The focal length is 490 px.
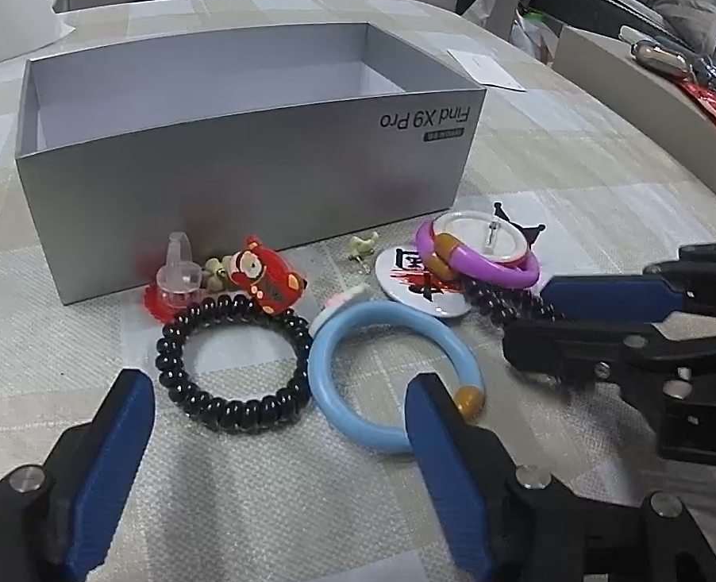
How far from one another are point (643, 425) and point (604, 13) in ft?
6.587

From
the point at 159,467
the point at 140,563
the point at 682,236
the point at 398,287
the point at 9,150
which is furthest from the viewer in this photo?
the point at 682,236

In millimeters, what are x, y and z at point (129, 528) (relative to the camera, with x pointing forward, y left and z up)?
(109, 58, -64)

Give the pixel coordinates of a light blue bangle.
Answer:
(325, 371)

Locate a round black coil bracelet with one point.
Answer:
[189, 397]

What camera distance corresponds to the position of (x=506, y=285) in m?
0.173

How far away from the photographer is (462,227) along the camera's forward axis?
0.197 meters

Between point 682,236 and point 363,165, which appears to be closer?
point 363,165

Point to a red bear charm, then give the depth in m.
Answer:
(267, 272), 0.156 m

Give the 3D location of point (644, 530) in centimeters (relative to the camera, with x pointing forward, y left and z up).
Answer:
(6.2, -4.8, -3.8)

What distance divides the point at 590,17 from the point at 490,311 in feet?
6.707

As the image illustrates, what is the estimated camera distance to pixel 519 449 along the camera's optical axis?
14.9cm

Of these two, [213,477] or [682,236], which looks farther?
[682,236]

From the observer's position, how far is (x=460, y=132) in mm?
201

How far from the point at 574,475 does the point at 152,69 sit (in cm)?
24.3

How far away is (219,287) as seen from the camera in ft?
0.559

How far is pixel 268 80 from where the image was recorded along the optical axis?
0.237 m

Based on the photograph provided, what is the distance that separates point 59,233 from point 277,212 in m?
0.079

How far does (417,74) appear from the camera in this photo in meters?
0.225

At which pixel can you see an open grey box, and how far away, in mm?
[243,165], 156 mm

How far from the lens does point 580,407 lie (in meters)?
0.164
